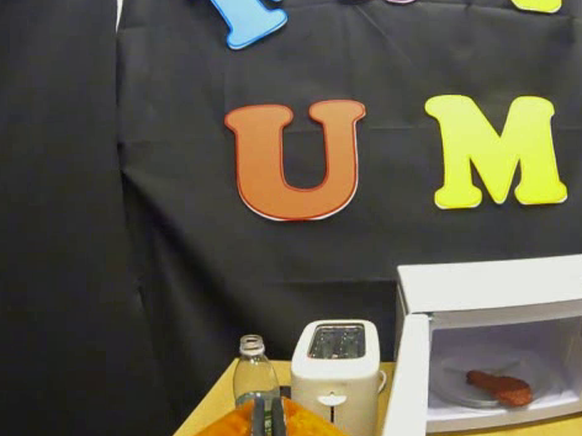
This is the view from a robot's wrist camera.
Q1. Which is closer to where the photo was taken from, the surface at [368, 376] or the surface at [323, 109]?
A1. The surface at [368, 376] is in front.

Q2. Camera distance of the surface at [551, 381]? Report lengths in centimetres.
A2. Approximately 47.7 centimetres.

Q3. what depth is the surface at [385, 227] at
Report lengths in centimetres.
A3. 82.1 centimetres or so.

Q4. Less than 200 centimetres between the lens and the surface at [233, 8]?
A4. yes

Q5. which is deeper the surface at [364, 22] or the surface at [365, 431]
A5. The surface at [364, 22], it's more distant.

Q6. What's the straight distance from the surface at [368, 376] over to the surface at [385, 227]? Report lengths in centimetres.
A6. The distance is about 44.3 centimetres.

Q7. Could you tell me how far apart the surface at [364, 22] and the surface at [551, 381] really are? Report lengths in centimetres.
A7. Just about 91.8 centimetres.

